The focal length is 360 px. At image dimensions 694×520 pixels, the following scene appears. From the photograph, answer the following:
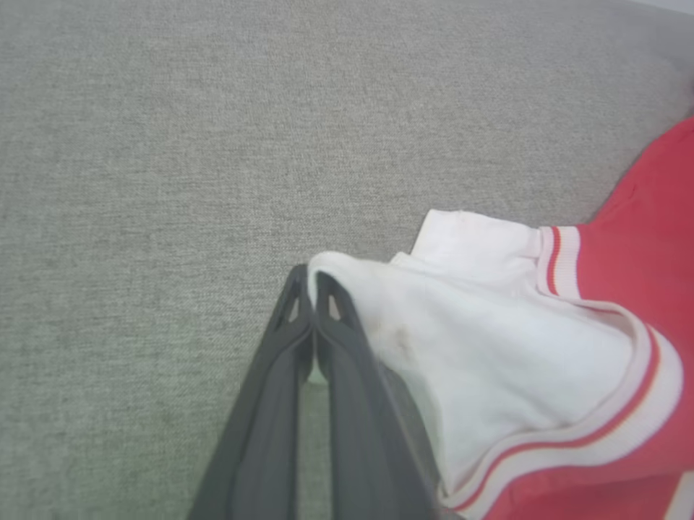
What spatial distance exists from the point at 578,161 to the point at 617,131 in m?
0.05

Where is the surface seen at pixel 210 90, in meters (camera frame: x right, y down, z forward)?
(-0.071, -0.088, 0.176)

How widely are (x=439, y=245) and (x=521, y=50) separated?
0.19 meters

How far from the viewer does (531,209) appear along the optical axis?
0.18 meters

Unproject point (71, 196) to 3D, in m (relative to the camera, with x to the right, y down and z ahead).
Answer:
(-0.114, -0.026, 0.137)

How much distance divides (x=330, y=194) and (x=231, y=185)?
44 mm

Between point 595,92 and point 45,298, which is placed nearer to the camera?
point 45,298

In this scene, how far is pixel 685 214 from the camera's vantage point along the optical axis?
0.18 m

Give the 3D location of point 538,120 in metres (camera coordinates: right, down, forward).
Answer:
(0.116, -0.084, 0.212)

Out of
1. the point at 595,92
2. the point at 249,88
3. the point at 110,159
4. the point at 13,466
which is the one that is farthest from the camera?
the point at 595,92

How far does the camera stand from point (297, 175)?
0.16 metres

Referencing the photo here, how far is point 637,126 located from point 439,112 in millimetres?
145

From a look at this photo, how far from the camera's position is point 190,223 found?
0.14 metres

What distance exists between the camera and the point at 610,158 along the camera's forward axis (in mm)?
210

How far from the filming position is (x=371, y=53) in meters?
0.21

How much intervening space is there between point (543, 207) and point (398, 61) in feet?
0.40

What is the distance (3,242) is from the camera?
12.4 centimetres

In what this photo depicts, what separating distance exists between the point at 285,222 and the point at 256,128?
5.5 cm

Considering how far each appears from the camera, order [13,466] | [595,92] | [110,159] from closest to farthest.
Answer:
[13,466] → [110,159] → [595,92]

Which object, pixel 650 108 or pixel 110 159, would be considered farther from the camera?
pixel 650 108

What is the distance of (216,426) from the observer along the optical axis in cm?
11.5

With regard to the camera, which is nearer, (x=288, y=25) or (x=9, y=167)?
(x=9, y=167)

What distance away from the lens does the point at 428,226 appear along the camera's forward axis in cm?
16.1
